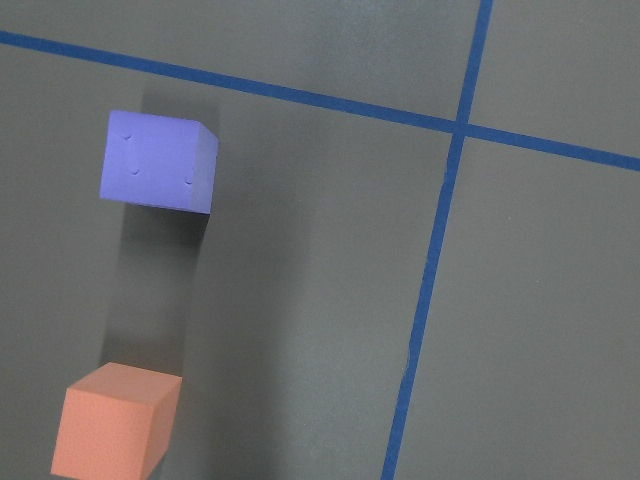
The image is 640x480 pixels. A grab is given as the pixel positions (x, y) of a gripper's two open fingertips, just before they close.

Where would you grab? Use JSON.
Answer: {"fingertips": [[143, 216], [190, 116]]}

